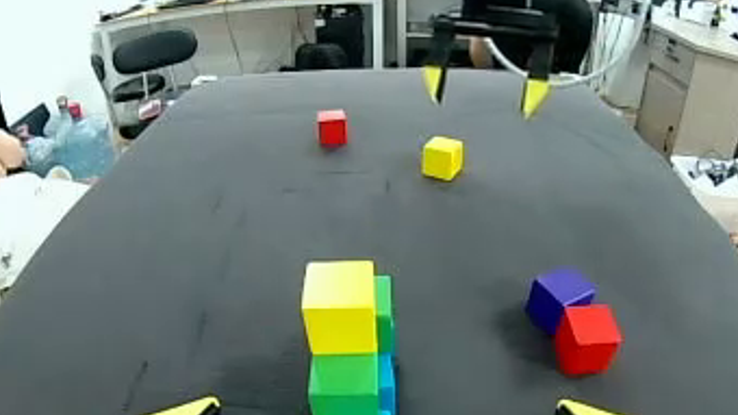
Input: When the purple cube located at 561,290 is spotted after the green cube located at 344,387 during a straight side-to-side glance across the photo, toward which side, right or left, is the glance moving?
Output: Right.
Input: Would you need to add to the purple cube located at 561,290's x-coordinate to reach the centre's x?
Output: No.
Input: To bring the red cube located at 589,333 toward the yellow cube located at 337,290, should the gripper drag it rightward in the image?
Output: No.
Input: Cutting the photo along a vertical line between the red cube located at 589,333 and the green cube located at 344,387, which half, left or right, would the green cube located at 344,387 end up in?
Output: Left.
